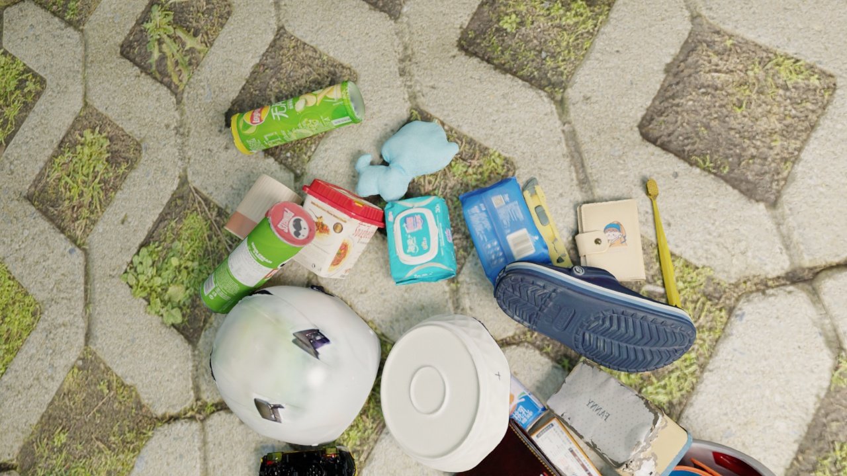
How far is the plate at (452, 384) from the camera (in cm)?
79.5
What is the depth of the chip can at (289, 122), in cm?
101.0
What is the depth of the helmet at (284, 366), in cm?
86.0
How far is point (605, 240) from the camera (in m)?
0.83
